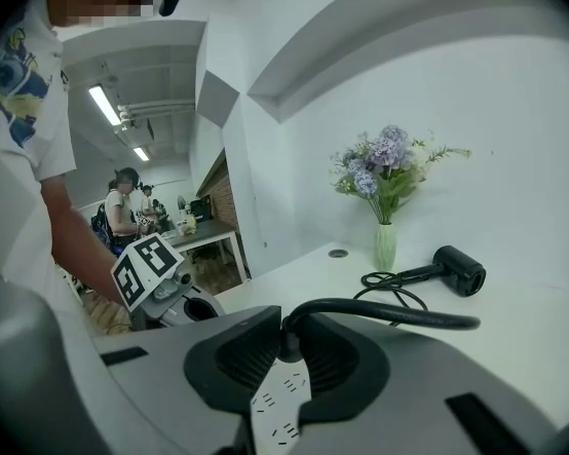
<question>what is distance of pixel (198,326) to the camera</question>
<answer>I'd say 2.6 in.</answer>
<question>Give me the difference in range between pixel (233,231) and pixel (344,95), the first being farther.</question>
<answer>Looks like 39.3 in.</answer>
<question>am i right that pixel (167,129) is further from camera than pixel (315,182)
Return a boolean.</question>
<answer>True</answer>
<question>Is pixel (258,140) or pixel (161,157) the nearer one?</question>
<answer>Pixel (258,140) is closer.</answer>
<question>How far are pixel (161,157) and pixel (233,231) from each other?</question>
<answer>About 191.1 in apart.</answer>
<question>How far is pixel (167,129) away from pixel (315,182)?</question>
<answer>It comes to 191.0 in.</answer>
